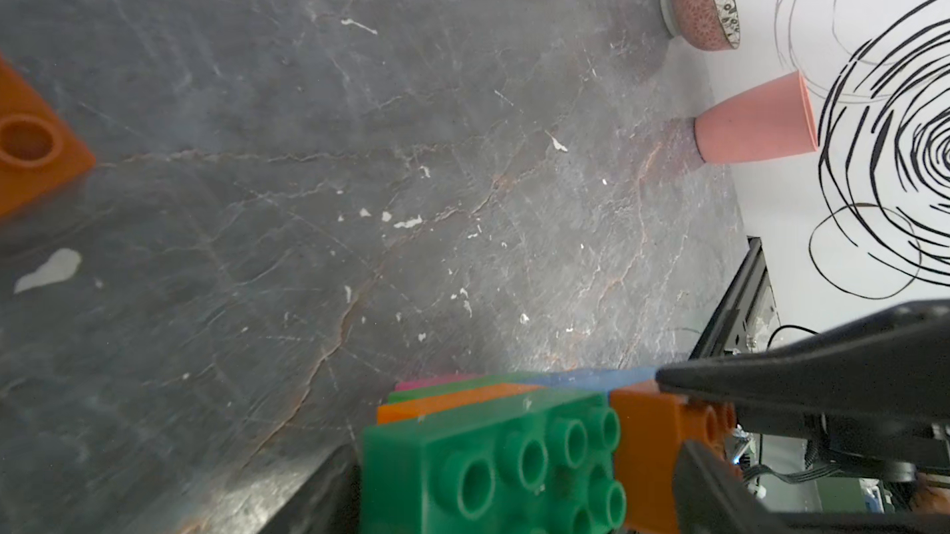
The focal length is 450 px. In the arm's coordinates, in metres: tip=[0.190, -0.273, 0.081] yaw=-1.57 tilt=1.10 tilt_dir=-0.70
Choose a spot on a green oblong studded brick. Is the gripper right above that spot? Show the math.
Green oblong studded brick: pixel (490, 491)
Spot straight below the gripper: (516, 456)
Offset right in the image: about -0.014 m
Offset up in the image: about -0.003 m
Image right, in the arm's axes = (cos(yaw), sin(yaw)) = (cos(-1.57), sin(-1.57)) = (0.001, -1.000)
Image up, in the arm's axes = (-sin(yaw), cos(yaw)) = (1.000, 0.001)
Move = offset right * image right + offset up * image up = -0.014 * (0.001, -1.000) + (-0.003) * (1.000, 0.001) = (-0.003, 0.014) m
Goal = tip + move = (0.190, -0.273) + (-0.003, 0.014) = (0.187, -0.259) m
Distance to move = sqrt((-0.003)^2 + 0.014^2) = 0.014 m
Lined up (within 0.02 m)? 0.014 < 0.02, so yes
